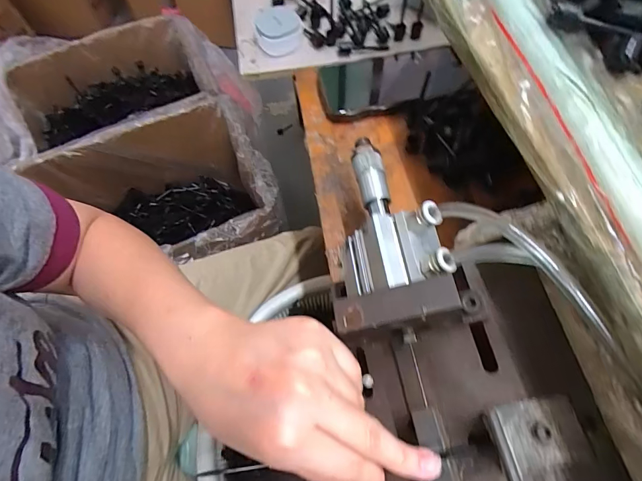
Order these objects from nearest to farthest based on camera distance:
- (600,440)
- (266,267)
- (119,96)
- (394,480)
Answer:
(600,440)
(394,480)
(266,267)
(119,96)

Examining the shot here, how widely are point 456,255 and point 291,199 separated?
1020 mm

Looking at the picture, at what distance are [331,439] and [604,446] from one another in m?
0.159

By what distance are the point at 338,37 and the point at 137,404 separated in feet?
1.515

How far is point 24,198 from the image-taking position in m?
0.252

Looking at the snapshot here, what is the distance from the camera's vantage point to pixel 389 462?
197mm

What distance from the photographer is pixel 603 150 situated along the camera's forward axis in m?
0.179

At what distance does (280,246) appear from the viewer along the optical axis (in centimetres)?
54.4

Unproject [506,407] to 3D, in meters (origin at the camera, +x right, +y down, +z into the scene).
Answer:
(0.113, 0.102, 0.229)

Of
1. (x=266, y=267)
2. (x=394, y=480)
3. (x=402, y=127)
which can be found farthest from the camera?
(x=266, y=267)

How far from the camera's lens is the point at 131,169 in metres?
0.818

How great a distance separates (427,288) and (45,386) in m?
0.257

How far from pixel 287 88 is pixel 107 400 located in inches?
43.00

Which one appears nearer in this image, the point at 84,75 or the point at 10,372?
the point at 10,372

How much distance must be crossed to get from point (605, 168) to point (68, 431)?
0.390 m

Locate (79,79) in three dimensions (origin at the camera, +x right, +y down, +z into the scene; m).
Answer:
(-0.615, -0.410, 0.948)

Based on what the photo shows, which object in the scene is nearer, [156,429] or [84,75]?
[156,429]

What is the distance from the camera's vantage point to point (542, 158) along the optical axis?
7.96 inches

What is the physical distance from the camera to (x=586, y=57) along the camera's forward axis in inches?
8.71

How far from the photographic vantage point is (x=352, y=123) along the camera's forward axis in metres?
0.393

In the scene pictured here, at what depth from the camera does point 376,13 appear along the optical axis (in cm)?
46.4

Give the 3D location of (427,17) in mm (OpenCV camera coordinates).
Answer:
(126, -265, 435)
